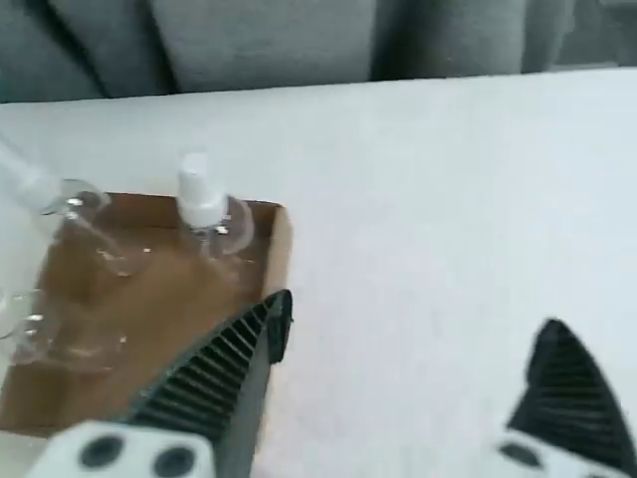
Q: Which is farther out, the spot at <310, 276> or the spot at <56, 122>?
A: the spot at <56, 122>
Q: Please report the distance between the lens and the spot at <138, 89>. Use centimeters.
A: about 50.4 centimetres
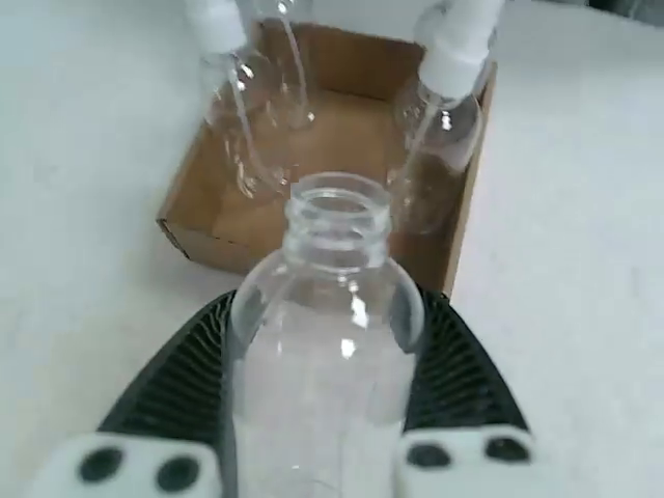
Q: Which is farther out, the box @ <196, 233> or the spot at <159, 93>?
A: the spot at <159, 93>
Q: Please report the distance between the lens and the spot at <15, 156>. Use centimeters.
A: about 35.5 centimetres
